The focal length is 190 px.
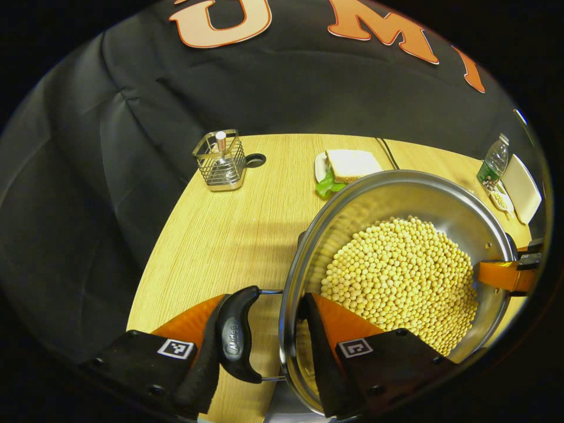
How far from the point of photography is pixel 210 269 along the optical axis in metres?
0.268

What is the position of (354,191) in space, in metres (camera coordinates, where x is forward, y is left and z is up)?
(0.148, -0.060, 0.018)

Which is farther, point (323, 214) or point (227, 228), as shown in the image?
point (227, 228)

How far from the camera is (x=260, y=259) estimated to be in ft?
0.910

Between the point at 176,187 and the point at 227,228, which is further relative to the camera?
the point at 176,187

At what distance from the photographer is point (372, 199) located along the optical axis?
16.7 cm

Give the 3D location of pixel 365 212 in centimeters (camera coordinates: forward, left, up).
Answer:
(17.6, -8.4, -0.2)

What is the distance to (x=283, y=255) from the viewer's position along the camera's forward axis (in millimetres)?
280

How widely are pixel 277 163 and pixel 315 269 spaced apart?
1.096 feet

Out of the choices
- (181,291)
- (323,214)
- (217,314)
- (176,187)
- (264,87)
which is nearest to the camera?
(217,314)

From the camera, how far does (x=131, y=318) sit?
7.69 inches

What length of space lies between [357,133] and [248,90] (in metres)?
0.332

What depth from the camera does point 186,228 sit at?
324 millimetres

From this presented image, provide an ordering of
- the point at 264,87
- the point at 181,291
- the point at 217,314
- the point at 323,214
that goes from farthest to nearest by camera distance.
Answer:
the point at 264,87 → the point at 181,291 → the point at 323,214 → the point at 217,314

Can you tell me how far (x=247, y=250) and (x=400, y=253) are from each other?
21.7cm

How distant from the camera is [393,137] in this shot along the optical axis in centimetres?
46.5

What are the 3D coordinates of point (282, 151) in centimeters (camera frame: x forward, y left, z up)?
(46.8, -0.2, 17.6)

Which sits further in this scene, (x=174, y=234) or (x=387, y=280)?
(x=174, y=234)

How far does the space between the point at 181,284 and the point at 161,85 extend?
60.6 cm

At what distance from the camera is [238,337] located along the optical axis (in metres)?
0.086

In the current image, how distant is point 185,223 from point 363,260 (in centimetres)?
31.7

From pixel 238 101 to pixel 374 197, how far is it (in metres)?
0.470

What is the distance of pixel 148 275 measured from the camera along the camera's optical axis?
0.849 ft
